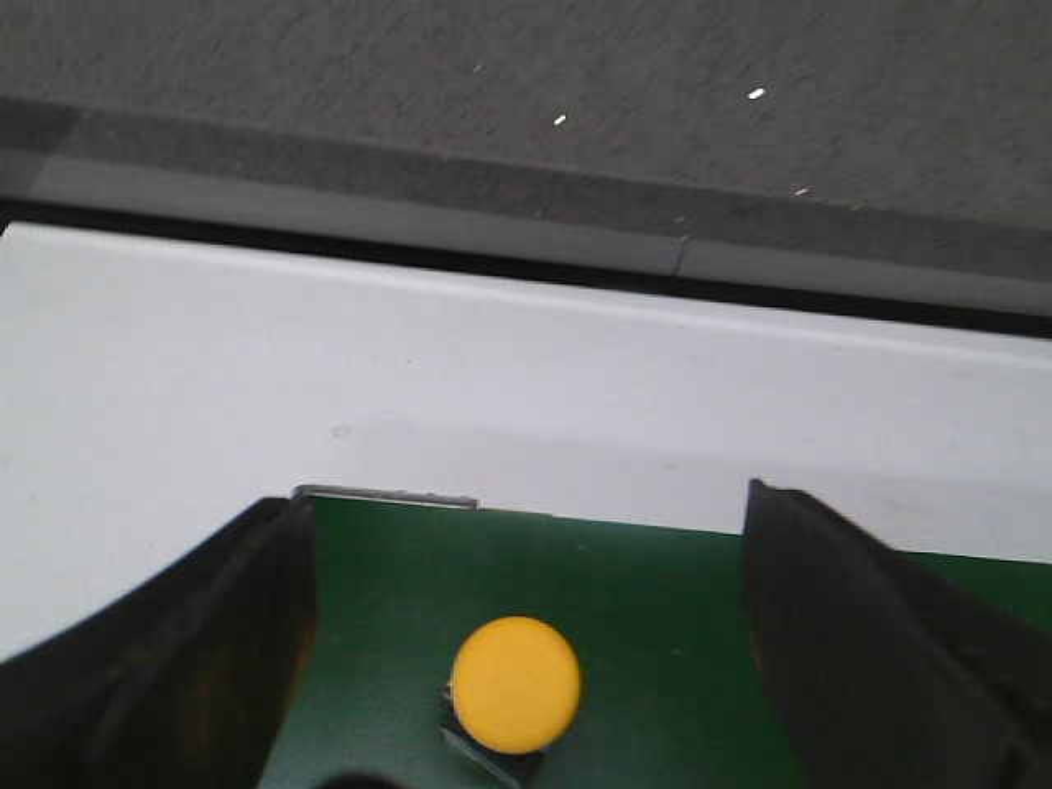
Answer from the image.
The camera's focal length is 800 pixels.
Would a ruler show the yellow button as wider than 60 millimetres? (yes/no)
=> No
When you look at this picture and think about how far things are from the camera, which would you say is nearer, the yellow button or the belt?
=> yellow button
